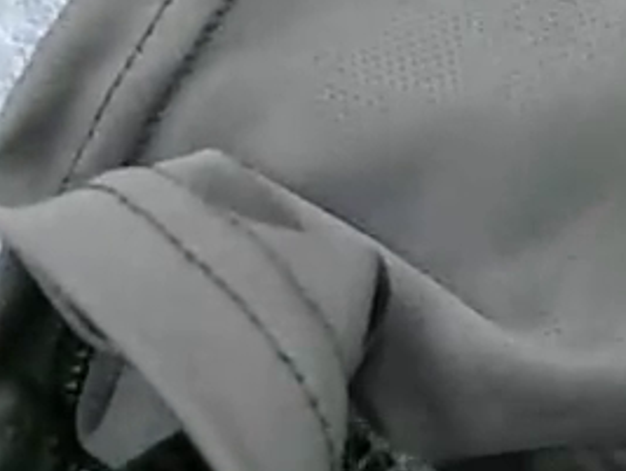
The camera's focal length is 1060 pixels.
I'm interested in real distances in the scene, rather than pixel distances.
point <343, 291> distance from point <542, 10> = 5.2 cm
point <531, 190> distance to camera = 14.8 cm
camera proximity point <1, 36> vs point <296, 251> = point <296, 251>
